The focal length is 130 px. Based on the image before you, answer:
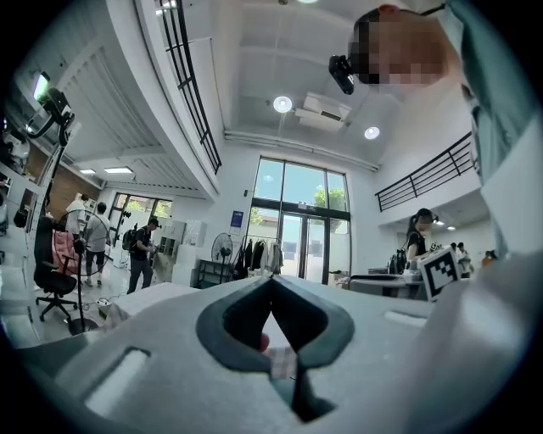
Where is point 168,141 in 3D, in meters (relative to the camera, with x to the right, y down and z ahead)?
(-1.409, -1.015, 1.338)

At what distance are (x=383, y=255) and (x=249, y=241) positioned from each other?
4708 millimetres

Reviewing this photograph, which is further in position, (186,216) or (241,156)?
(241,156)

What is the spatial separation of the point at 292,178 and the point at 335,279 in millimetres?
3484

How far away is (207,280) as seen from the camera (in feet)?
9.338

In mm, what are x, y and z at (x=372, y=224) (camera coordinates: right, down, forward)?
(3717, 364, 3876)

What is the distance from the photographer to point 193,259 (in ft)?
8.512

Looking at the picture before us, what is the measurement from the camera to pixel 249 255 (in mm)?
3045

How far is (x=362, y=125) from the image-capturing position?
137.94 inches

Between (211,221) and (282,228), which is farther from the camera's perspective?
(282,228)

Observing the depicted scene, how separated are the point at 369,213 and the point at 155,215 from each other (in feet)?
24.394

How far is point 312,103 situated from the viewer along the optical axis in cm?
291.1

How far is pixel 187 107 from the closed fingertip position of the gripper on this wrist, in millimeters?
2883

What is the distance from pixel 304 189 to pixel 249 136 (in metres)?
2.627

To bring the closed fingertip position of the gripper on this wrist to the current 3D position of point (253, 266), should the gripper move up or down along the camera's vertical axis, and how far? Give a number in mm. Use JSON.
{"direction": "down", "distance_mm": 1212}

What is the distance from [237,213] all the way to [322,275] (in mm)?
3193

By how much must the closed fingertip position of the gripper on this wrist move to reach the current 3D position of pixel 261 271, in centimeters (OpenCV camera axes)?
(-21.0, 131.6, 275.4)

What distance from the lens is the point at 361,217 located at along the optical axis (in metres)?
3.909

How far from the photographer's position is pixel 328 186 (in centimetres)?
445.1

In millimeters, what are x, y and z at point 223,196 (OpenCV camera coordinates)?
(-1374, -531, 3602)

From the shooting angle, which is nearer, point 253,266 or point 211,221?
point 253,266

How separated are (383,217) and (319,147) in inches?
136.23

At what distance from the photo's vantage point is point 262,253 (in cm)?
306.6

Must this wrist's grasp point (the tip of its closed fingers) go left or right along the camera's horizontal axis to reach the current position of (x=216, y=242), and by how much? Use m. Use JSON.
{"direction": "left", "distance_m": 1.212}

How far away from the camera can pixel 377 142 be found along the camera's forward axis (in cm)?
383.1
